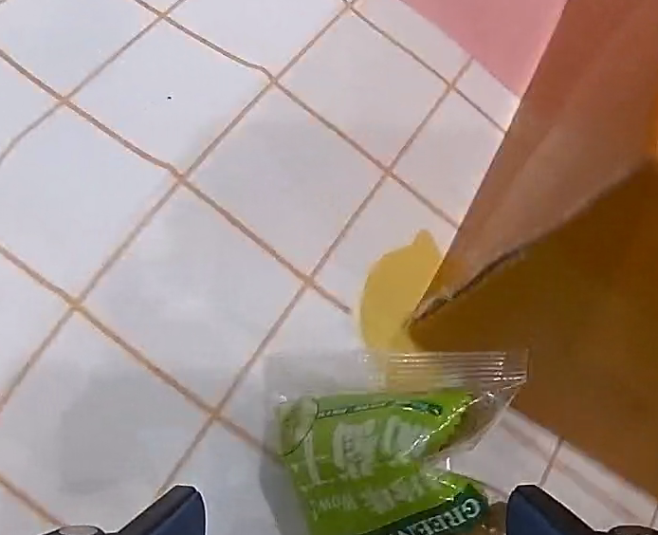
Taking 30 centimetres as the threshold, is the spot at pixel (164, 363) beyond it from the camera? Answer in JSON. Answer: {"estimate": false}
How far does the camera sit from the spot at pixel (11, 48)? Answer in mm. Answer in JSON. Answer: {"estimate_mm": 209}
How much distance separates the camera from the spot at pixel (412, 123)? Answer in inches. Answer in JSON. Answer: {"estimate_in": 10}
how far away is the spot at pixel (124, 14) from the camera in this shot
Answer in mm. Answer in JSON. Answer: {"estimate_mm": 226}
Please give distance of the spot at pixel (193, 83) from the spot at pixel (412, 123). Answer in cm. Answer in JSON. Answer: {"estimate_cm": 8}
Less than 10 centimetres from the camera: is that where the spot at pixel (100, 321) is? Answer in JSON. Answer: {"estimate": false}
